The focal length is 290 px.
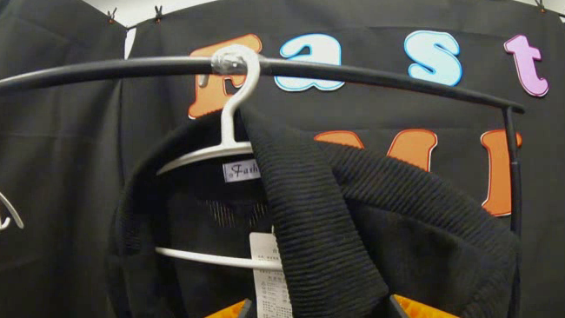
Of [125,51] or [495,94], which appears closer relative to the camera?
[495,94]

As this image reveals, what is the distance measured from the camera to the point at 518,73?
72.5 centimetres

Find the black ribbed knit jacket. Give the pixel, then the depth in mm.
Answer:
(357, 235), 150 mm

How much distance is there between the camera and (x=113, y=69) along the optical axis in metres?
0.199

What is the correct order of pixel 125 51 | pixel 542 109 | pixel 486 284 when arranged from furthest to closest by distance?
pixel 125 51 > pixel 542 109 > pixel 486 284

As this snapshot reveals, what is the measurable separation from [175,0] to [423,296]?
1.575 metres

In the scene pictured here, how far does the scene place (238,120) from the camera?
221 mm

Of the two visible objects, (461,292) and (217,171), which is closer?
(461,292)

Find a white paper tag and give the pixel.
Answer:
[276, 291]

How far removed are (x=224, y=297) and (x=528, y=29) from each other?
1.462 m

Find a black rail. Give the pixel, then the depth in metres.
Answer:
(105,69), 0.195 metres

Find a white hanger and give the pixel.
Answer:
[222,152]

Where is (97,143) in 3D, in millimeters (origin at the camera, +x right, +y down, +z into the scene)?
(-710, -74, 891)

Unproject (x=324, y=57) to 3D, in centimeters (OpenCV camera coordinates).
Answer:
(13.6, -39.6, 88.7)

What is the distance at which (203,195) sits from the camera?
23.3 centimetres

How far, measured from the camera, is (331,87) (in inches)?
34.33

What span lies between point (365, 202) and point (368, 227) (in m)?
0.018

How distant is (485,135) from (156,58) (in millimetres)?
950

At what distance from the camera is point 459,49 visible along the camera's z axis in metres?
0.786

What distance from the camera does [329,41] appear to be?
2.926 feet

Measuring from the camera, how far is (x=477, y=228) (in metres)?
0.128
